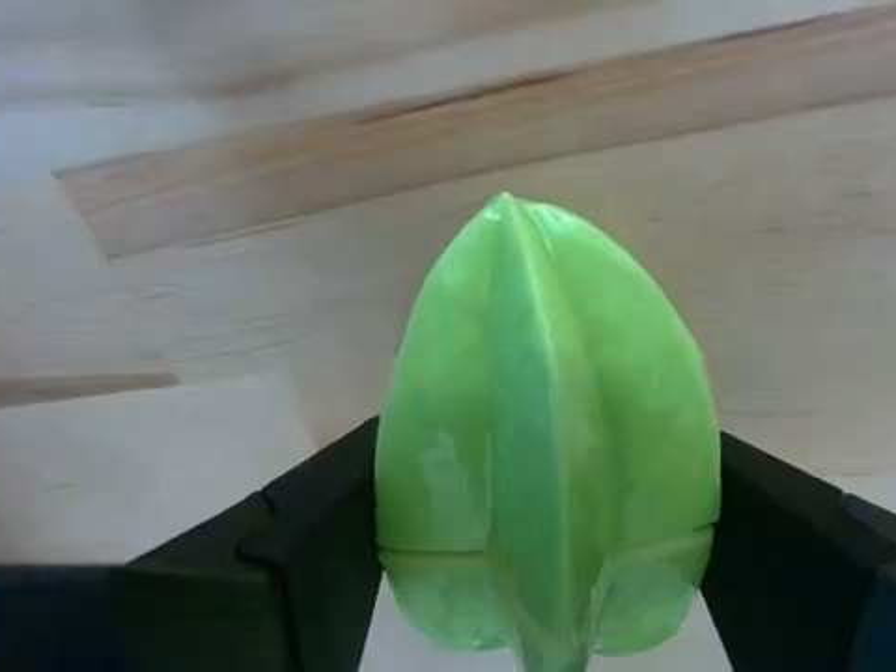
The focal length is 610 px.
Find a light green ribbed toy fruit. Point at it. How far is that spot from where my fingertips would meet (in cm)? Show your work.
Where the fingertips would meet: at (544, 447), depth ≈ 11.0 cm
Light green ribbed toy fruit: at (547, 448), depth ≈ 7.5 cm
Ahead = object depth − fingertip depth = 7.5 − 11.0 = -3.5 cm
Right of the fingertips ≈ -0.3 cm
Down from the fingertips ≈ -0.6 cm
Total distance = √(ahead² + right² + down²) = √((-3.5)² + (-0.3)² + (-0.6)²) = 3.6 cm
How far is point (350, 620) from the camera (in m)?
0.080
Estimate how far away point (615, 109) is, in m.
0.085
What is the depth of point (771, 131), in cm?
8.5
